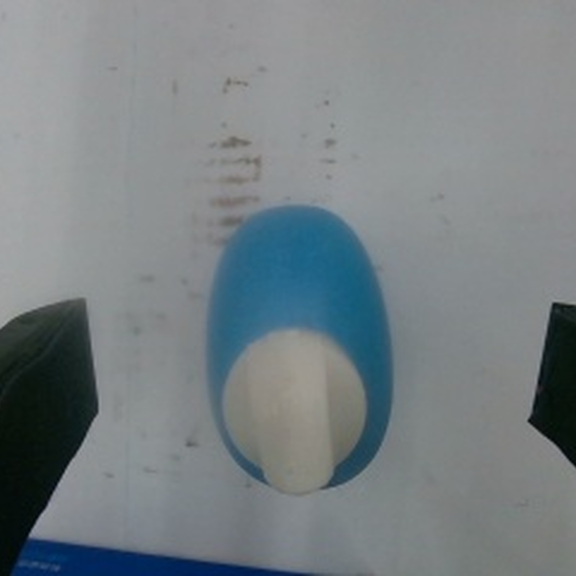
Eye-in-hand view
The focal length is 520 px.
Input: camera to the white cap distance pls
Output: 11.0 cm
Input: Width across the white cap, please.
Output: 3.2 cm
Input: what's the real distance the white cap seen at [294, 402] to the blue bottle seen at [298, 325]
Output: 2.2 cm
